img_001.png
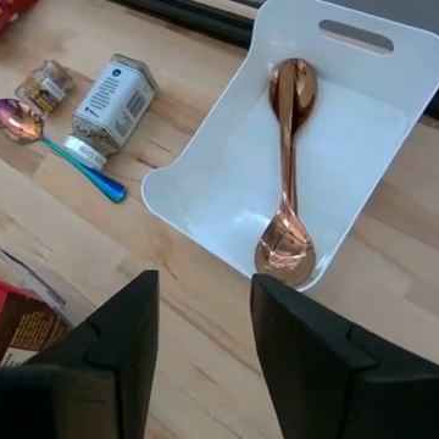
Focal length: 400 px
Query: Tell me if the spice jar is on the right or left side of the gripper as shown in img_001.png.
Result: left
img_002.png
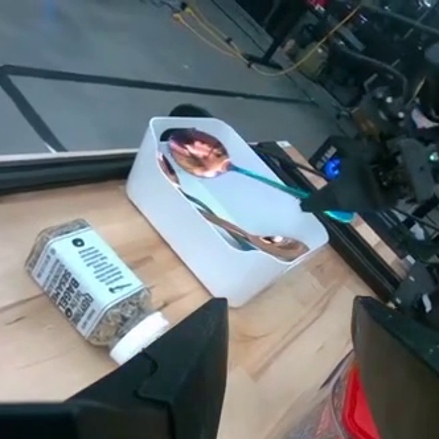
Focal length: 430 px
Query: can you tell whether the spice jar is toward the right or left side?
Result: left
